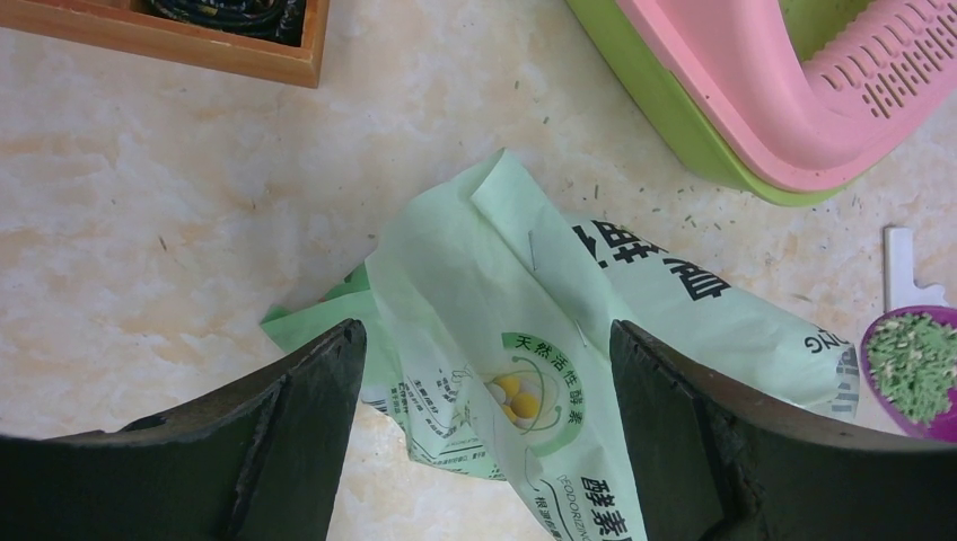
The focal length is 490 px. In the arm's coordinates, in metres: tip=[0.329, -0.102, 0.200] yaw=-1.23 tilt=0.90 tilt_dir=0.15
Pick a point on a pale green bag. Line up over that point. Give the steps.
Pale green bag: pixel (542, 338)
Where the gripper would land: (423, 301)
Gap right in the image ≈ 0.022 m
Gap up in the image ≈ -0.004 m
Image right, in the arm's axes = (cos(yaw), sin(yaw)) = (cos(-1.23), sin(-1.23)) = (0.334, -0.942)
Image up, in the arm's axes = (-sin(yaw), cos(yaw)) = (0.942, 0.334)
Move = gap right × image right + gap up × image up = 0.022 × (0.334, -0.942) + (-0.004) × (0.942, 0.334) = (0.004, -0.022) m
Target = tip + move = (0.329, -0.102) + (0.004, -0.022) = (0.333, -0.124) m
Distance to move = √(0.004² + (-0.022)²) = 0.022 m
Lined up before the move (within 0.02 m)? 0.022 ≥ 0.02, so no
